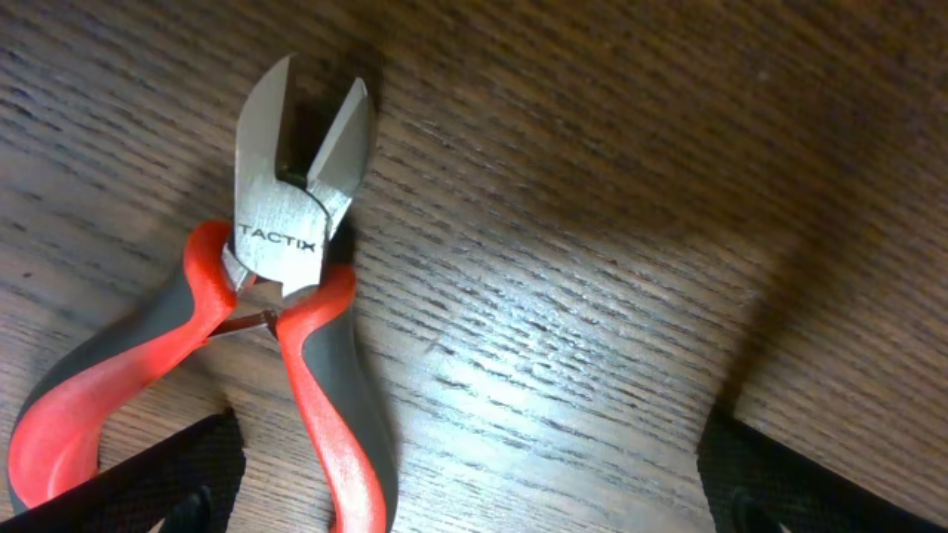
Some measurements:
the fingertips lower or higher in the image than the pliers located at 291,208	lower
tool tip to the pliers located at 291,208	6 cm
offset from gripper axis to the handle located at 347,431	left 2 cm and up 1 cm
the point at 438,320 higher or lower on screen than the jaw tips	higher
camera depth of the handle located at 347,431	8 cm
